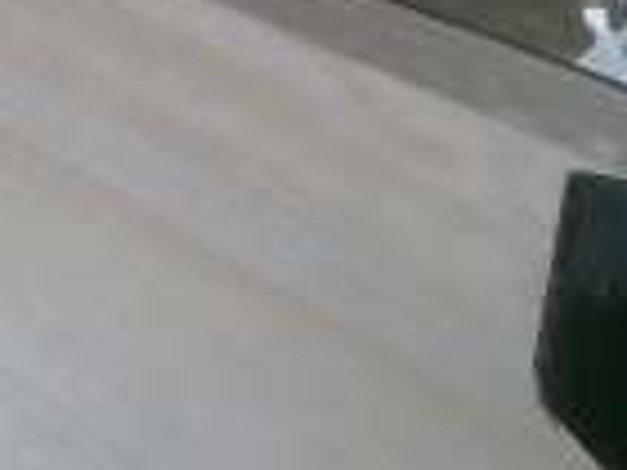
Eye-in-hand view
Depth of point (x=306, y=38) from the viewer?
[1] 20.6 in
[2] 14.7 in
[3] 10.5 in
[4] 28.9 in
3
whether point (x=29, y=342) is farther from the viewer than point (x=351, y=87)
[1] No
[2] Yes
1
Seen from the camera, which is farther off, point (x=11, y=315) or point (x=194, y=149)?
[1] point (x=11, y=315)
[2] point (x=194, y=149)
2
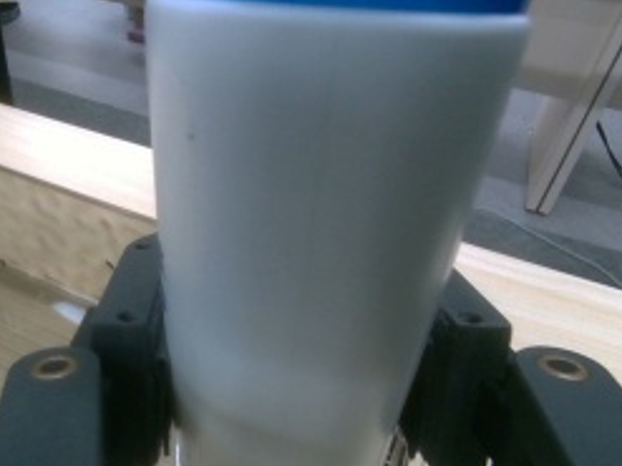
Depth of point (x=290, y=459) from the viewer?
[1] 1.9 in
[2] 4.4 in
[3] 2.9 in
3
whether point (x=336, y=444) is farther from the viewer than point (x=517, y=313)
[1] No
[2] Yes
1
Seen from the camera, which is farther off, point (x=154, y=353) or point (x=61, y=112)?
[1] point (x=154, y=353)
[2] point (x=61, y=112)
2
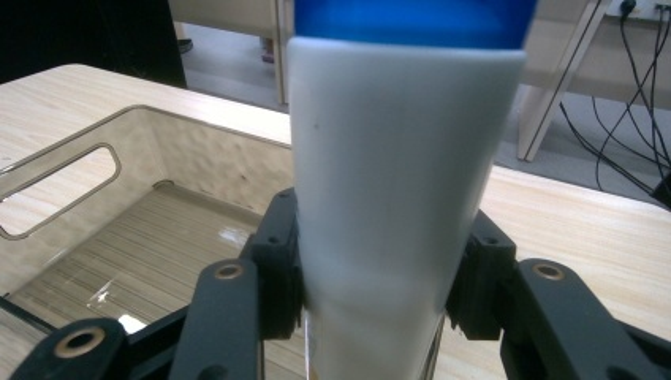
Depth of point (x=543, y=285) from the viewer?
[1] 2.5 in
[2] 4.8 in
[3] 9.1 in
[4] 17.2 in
1
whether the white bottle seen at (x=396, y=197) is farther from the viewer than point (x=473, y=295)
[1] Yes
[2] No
2
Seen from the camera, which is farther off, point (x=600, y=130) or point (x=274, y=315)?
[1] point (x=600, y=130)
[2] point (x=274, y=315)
1
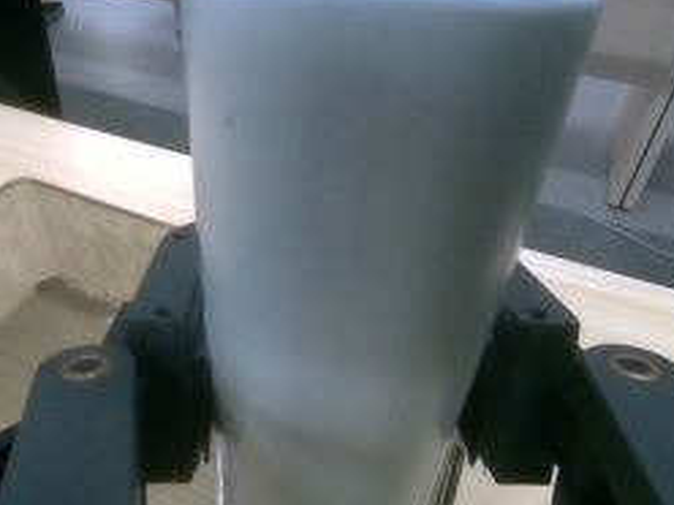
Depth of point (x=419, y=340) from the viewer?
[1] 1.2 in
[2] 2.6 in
2
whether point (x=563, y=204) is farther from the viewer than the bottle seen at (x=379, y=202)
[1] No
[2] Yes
2
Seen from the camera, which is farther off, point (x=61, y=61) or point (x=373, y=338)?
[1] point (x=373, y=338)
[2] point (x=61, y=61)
2
